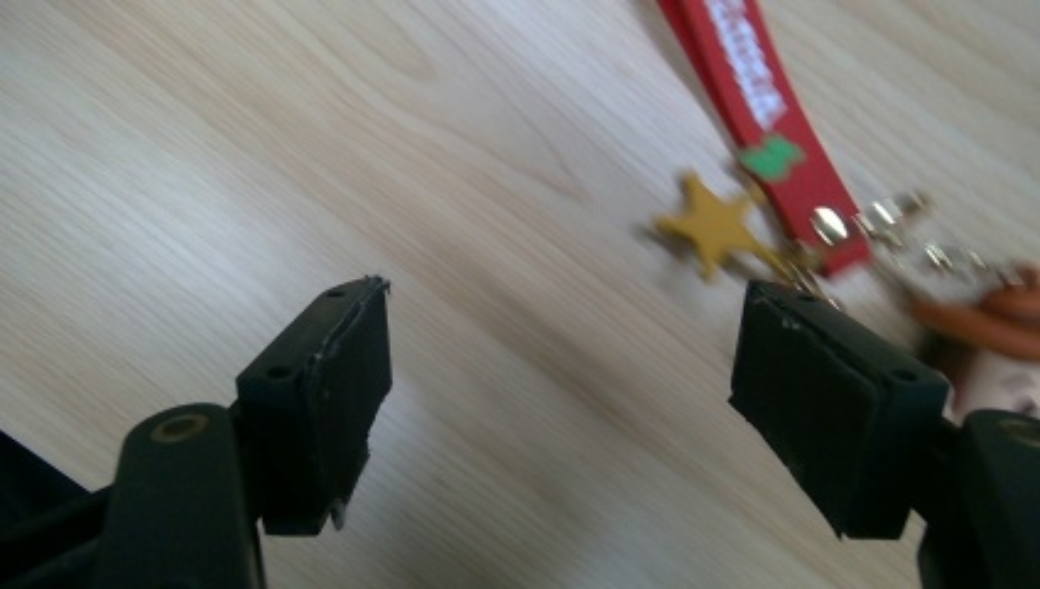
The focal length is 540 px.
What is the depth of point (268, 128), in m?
0.132
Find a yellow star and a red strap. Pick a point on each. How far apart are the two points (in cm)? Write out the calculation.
Yellow star: pixel (710, 227), depth: about 12.9 cm
Red strap: pixel (719, 28), depth: about 12.7 cm
Gap across the image: about 4.7 cm
Depth gap = 12.9 - 12.7 = 0.2 cm
Total distance = sqrt(gap across the image^2 + depth gap^2) = sqrt(4.7^2 + 0.2^2) = 4.7 cm
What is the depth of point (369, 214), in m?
0.134
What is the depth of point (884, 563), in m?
0.140
